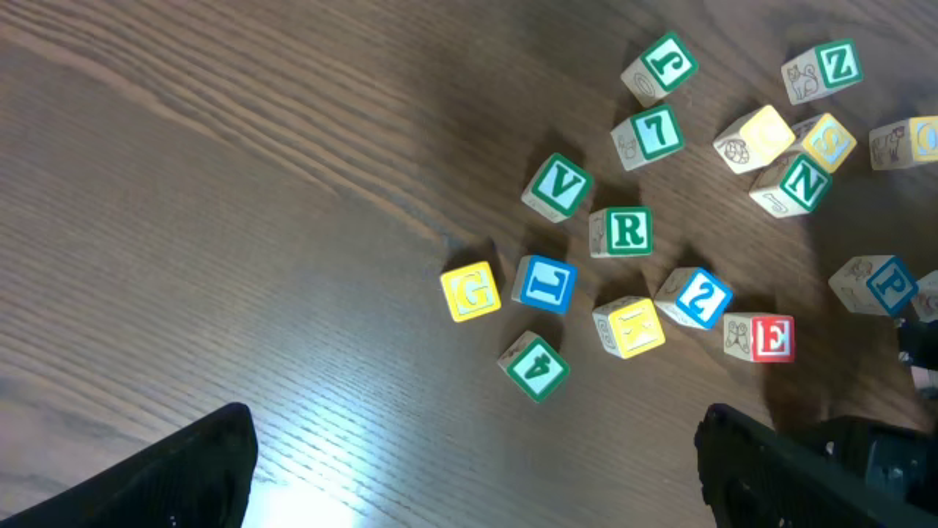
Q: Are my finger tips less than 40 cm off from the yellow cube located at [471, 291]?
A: yes
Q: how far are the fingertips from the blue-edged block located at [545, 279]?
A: 7.9 in
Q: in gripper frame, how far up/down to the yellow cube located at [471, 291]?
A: down by 2.7 in
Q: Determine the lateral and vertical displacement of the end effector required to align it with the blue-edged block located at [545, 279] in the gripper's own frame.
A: right by 1.8 in, down by 2.5 in
